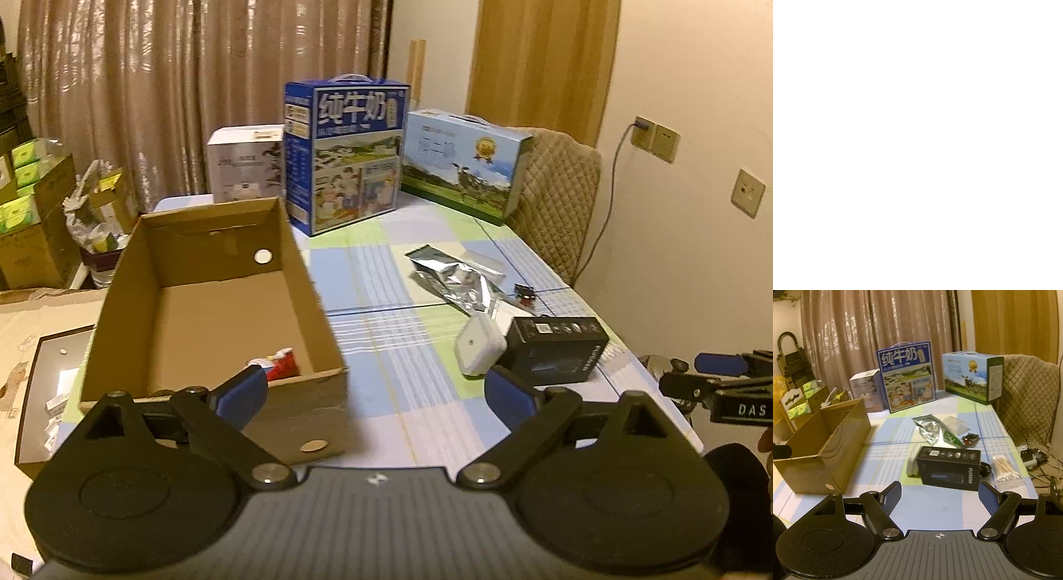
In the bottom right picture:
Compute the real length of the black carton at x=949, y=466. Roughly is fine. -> 13 centimeters.
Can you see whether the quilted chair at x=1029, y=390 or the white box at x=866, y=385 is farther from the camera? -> The quilted chair.
